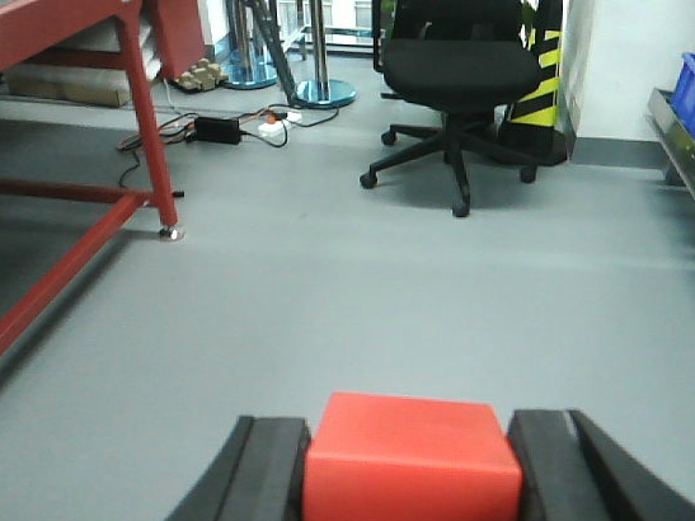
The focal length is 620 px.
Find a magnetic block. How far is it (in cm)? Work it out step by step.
Position in the image: (411, 488)
Edges: (304, 500), (516, 510)
Apparent size = √((516 − 304)² + (510 − 500)²) = 212 px
Real size ≈ 3.2 cm
Depth = focal length × real size ÷ apparent size = 620 × 3.2 ÷ 212 = 9.4 cm
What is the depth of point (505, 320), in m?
1.672
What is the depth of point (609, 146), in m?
2.411
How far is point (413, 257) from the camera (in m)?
1.907
